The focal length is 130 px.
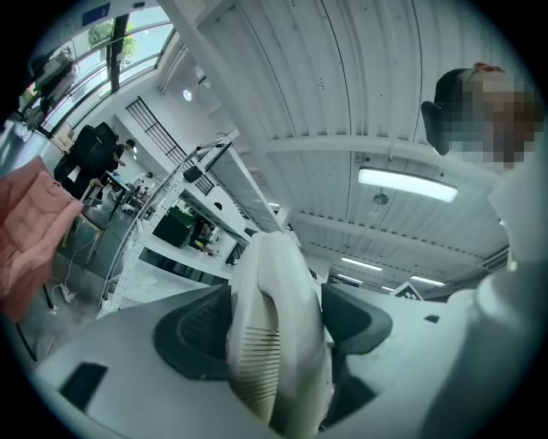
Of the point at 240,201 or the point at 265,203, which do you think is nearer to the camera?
the point at 265,203

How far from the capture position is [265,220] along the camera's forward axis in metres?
1.905

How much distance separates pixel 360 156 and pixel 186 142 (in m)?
5.856

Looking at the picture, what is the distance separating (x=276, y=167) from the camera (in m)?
2.270

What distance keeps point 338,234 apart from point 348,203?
131.0 cm

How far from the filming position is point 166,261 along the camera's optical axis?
1547 millimetres

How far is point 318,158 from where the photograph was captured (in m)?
1.773

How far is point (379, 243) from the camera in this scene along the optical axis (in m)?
2.695

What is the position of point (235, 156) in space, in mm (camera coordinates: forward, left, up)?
(942, 320, 511)

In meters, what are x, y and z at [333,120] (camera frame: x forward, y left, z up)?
(1.207, -0.674, 1.164)

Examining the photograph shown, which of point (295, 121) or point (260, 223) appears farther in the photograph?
point (260, 223)

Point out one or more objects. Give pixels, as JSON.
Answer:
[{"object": "ribbed white handset", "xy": [274, 334]}]

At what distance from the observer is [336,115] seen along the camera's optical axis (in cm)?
114.1

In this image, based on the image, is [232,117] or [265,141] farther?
[265,141]

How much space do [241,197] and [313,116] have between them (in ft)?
4.427

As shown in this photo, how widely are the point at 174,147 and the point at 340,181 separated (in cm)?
597.5

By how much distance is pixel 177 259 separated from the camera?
0.697 meters

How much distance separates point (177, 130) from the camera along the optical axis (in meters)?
3.683
